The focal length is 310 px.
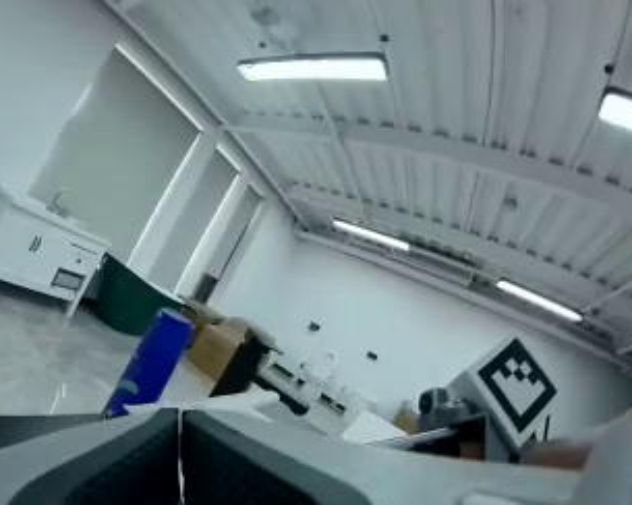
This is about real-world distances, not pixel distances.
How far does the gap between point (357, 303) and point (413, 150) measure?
354.1cm

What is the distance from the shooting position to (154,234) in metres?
3.515

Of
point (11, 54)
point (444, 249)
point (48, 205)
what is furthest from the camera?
point (444, 249)

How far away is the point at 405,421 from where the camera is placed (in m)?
4.525

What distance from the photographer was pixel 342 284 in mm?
6160

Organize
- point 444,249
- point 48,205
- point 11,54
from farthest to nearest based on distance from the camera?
point 444,249, point 48,205, point 11,54

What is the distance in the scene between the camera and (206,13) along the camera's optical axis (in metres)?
2.229

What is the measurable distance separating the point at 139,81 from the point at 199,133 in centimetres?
111.6

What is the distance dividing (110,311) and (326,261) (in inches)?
172.38

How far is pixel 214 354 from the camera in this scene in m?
3.295

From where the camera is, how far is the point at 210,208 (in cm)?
437.1

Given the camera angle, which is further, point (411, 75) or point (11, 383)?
point (411, 75)

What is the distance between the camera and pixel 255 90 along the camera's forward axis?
3.190 meters

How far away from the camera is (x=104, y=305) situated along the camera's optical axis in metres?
2.601

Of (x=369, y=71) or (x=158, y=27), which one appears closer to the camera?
(x=369, y=71)

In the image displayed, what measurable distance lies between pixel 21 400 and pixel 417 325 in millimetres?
5613

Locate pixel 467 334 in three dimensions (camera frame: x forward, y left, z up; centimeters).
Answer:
(538.1, -254.3, -129.1)

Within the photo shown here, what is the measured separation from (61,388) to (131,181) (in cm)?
246.5

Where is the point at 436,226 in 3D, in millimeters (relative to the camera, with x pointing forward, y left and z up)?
(4500, -1626, 340)

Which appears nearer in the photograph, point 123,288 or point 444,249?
point 123,288

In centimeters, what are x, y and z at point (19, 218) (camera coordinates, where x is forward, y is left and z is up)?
(155.2, 206.7, 27.5)

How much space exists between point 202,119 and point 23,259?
2.799 meters

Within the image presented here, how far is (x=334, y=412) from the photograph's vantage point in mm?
4984
